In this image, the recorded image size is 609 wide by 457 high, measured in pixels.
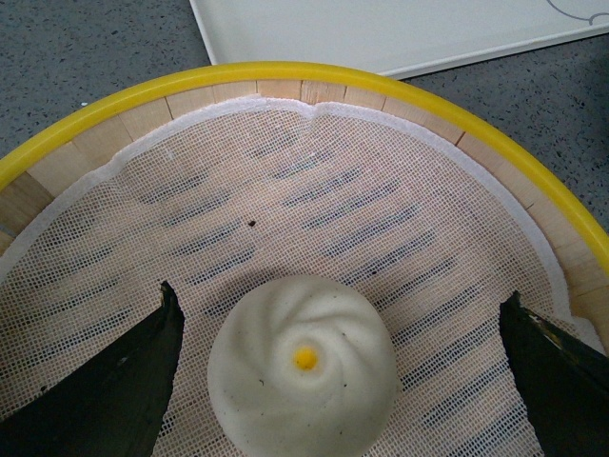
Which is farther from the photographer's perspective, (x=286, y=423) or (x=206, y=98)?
(x=206, y=98)

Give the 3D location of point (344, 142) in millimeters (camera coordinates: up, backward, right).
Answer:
(39, -161, 17)

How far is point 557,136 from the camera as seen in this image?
217mm

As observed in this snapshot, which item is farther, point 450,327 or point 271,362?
point 450,327

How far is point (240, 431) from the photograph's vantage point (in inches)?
3.92

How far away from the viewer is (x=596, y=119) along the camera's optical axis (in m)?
0.226

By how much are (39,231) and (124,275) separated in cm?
3.2

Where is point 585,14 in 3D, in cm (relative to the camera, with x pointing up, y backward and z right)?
(15.7, -27.0, 20.1)

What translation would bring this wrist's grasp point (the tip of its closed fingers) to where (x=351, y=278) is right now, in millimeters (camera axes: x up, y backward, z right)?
(4, -43, 9)

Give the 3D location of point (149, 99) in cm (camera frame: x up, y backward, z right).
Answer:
(4.7, -13.3, -5.4)

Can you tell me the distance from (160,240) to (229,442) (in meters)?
0.076

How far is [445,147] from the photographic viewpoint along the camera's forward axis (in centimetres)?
14.7

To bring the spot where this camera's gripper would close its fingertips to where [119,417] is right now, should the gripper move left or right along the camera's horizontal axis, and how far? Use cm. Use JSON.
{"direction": "left", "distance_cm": 4.4}

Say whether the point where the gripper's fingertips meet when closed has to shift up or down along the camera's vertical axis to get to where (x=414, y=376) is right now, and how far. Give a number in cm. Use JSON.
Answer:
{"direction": "down", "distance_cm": 2.8}

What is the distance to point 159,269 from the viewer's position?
141 mm

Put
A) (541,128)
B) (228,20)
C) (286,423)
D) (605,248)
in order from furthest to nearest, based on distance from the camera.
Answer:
(228,20) > (541,128) > (605,248) > (286,423)

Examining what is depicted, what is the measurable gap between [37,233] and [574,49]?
326 mm

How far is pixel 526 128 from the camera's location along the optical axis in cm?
21.9

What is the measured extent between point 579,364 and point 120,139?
150mm

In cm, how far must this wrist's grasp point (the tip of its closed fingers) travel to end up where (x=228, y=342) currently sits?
3.2

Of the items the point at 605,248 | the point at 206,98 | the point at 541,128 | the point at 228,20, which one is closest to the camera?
the point at 605,248

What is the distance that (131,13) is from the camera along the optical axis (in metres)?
0.238

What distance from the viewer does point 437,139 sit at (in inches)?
5.80

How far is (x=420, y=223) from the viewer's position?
0.155 metres

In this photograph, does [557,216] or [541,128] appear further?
[541,128]

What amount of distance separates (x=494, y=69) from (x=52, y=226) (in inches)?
10.12

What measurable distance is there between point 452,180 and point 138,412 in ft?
0.437
